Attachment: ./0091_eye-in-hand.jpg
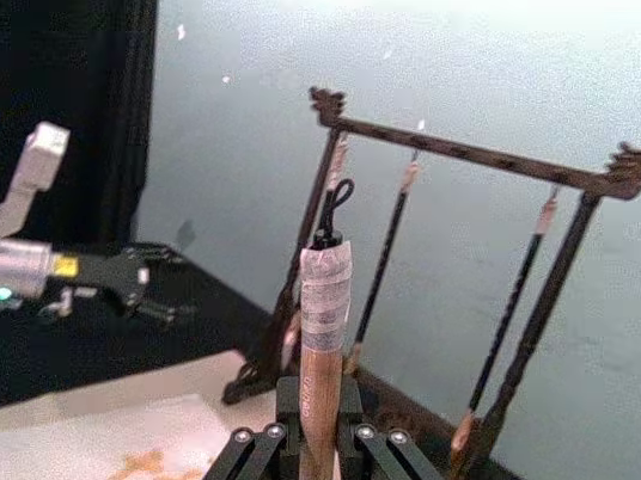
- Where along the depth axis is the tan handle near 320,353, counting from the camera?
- 13.2 cm.
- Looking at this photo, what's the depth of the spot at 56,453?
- 40.5 cm.
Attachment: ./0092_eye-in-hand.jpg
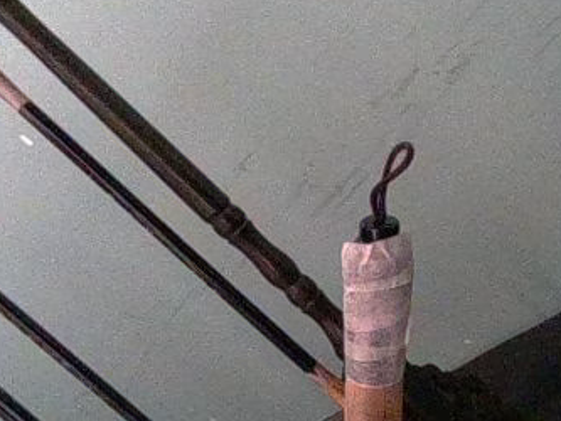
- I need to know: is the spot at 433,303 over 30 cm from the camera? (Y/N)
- Y.
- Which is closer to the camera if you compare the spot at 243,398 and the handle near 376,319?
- The handle near 376,319.
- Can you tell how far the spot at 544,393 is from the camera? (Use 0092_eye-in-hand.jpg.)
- 37.0 cm.
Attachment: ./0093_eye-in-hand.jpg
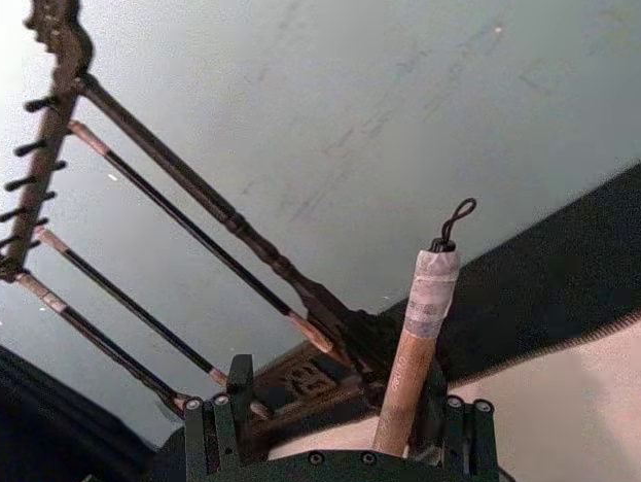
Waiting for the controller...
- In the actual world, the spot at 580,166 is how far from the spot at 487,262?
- 11.4 cm.
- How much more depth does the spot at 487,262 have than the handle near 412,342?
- 22.9 cm.
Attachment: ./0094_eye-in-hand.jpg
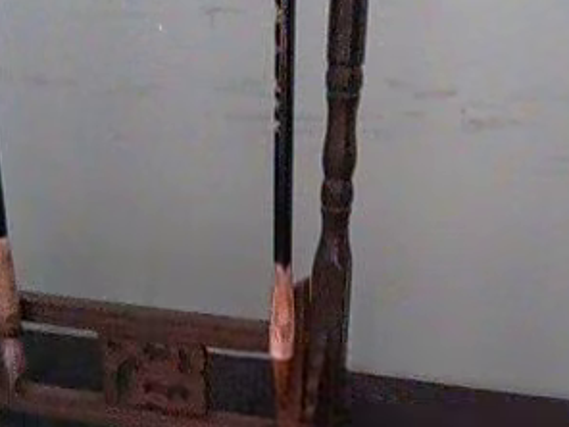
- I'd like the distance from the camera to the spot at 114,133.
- 50.5 cm.
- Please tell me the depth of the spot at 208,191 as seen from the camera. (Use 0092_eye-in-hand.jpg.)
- 26.3 cm.
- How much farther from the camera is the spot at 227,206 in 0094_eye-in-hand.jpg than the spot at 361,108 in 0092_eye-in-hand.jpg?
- 7.9 cm.
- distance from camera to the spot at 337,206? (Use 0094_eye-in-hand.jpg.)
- 28.2 cm.
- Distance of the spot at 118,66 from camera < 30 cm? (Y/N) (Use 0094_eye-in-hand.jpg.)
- N.
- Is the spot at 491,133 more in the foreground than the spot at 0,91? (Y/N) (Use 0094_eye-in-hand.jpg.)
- Y.
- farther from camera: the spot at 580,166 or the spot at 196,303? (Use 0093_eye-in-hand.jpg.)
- The spot at 196,303.
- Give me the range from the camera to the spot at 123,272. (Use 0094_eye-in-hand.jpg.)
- 53.2 cm.
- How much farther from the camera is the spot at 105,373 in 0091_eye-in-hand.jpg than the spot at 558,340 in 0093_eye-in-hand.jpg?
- 27.6 cm.
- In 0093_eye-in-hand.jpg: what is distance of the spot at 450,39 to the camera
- 32.1 cm.
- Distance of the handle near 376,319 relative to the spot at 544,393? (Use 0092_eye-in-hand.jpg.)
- 29.4 cm.
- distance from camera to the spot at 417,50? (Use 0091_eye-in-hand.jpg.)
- 62.5 cm.
